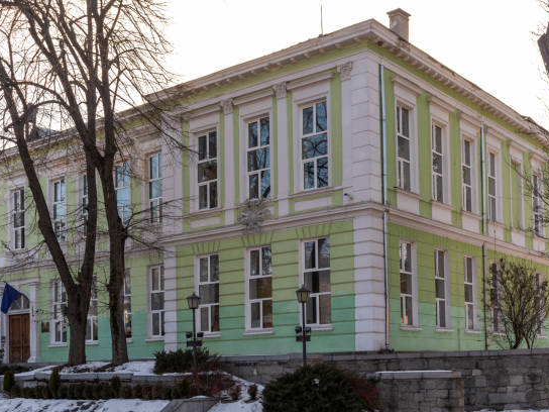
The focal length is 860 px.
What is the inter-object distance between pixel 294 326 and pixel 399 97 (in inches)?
294

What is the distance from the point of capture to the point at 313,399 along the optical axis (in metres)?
16.4

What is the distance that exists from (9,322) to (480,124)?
841 inches

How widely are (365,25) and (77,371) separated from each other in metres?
12.5

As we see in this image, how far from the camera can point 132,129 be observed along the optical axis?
31176 millimetres

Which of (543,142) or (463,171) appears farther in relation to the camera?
(543,142)

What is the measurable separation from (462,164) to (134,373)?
13502 millimetres

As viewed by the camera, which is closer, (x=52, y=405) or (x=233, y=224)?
(x=52, y=405)

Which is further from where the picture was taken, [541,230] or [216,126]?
[541,230]

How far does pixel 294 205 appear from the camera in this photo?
25580 millimetres

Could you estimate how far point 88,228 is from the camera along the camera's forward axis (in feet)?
82.4

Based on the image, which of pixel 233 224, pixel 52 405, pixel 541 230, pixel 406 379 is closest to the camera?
pixel 406 379

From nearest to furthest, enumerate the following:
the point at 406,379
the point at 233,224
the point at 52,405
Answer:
the point at 406,379, the point at 52,405, the point at 233,224

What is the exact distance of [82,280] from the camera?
2507 centimetres

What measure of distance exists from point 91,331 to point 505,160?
1686cm

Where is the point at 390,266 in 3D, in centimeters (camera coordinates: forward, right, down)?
(2438, 327, 170)

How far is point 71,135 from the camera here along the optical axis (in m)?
27.4

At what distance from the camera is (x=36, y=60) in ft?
75.3

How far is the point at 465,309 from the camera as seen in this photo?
92.4ft

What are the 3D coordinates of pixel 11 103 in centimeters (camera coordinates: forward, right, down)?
(2358, -720, -281)

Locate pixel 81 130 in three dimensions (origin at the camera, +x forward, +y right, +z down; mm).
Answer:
(24081, -5407, -2103)

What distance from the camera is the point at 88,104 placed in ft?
79.1

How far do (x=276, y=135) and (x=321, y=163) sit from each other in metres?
1.95
